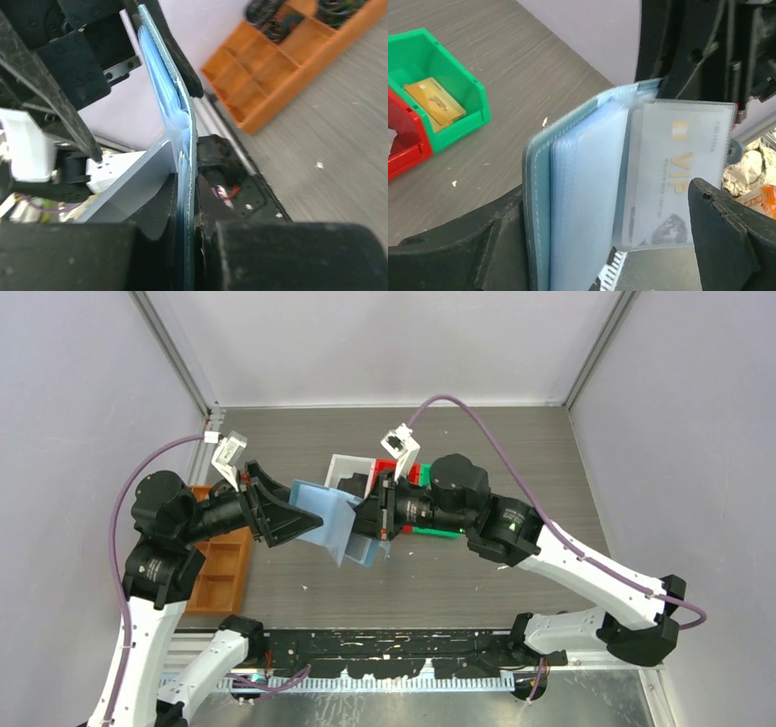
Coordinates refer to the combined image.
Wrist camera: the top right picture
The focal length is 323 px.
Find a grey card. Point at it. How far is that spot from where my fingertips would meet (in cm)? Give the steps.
Where the fingertips would meet: pixel (617, 180), depth ≈ 14.9 cm
Grey card: pixel (676, 177), depth ≈ 18.1 cm
Forward = object depth - fingertip depth = 18.1 - 14.9 = 3.2 cm
Right of the fingertips ≈ 3.3 cm
Down from the fingertips ≈ 0.2 cm
Straight-line distance = √(forward² + right² + down²) = √(3.2² + 3.3² + 0.2²) = 4.6 cm
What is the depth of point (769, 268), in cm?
6.6
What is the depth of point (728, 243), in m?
0.090
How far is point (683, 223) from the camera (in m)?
0.190
